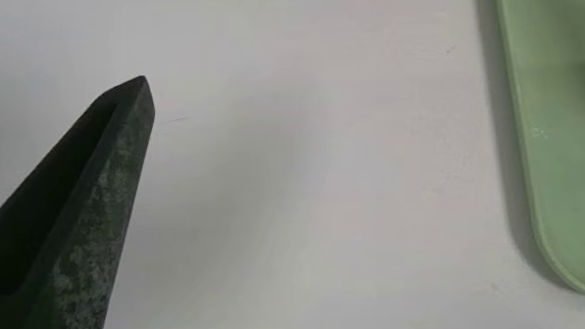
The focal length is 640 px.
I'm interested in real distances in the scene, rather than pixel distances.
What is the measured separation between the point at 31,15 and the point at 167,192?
0.11 metres

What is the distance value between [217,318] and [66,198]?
180 millimetres

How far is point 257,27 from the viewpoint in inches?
11.42

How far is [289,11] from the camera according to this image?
291 millimetres

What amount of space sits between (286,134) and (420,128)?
0.193 feet

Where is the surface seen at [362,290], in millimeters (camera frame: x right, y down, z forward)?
(29, 51, 263)

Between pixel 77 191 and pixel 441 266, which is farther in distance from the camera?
pixel 441 266

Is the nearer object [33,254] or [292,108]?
[33,254]

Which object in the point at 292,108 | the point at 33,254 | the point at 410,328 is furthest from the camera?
the point at 292,108

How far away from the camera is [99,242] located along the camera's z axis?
3.78 inches

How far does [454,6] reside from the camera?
0.947 feet

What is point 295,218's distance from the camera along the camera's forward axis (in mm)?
271

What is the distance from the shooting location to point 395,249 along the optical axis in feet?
0.87

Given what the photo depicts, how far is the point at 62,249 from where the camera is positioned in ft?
0.27

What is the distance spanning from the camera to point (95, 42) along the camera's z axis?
29.1 centimetres

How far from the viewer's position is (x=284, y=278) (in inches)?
10.47

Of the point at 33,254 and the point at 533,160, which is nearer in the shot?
the point at 33,254

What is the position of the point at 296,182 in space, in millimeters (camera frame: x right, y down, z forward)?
(3, 7, 274)

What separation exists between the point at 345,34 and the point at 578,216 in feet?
0.42

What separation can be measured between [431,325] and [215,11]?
0.17 m

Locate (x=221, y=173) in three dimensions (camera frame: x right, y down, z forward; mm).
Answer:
(-29, 3, 276)

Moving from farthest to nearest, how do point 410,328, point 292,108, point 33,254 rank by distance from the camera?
1. point 292,108
2. point 410,328
3. point 33,254
